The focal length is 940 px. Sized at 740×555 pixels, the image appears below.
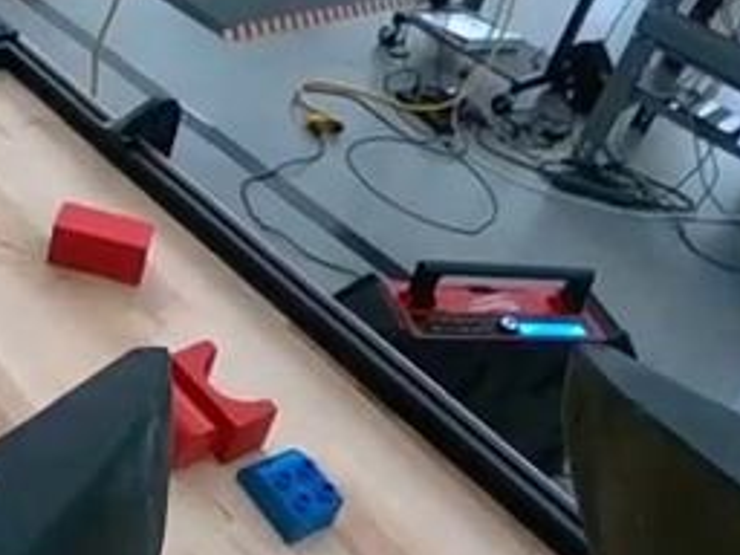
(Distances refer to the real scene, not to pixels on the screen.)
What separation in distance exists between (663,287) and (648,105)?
0.789 m

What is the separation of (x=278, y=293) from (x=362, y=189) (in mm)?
2022

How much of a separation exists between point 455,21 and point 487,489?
312.4 centimetres

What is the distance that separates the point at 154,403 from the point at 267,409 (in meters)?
0.417

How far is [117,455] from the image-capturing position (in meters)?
0.080

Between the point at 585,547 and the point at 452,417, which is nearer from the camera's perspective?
the point at 585,547

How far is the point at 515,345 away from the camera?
59.82 inches

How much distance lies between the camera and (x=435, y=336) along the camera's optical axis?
1453 millimetres

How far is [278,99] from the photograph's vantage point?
2905 millimetres

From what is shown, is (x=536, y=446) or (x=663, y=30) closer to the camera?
(x=536, y=446)

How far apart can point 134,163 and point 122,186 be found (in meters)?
0.022

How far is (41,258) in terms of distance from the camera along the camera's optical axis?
0.579m

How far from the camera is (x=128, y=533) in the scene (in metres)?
0.085

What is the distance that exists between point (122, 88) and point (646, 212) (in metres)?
1.724

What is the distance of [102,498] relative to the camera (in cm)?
7.6

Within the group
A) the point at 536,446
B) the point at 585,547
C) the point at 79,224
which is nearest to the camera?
the point at 585,547

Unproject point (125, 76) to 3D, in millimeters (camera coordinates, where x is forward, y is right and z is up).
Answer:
(2681, -725, 593)

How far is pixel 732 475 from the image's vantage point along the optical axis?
7.6cm

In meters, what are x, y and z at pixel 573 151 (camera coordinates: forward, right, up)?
(3.276, 0.685, 0.434)

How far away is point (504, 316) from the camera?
5.115 ft

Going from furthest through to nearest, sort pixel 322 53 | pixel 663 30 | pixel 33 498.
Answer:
1. pixel 322 53
2. pixel 663 30
3. pixel 33 498

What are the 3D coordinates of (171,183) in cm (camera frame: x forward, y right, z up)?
(67.0, -14.5, 6.9)

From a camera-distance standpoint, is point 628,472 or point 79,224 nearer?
point 628,472
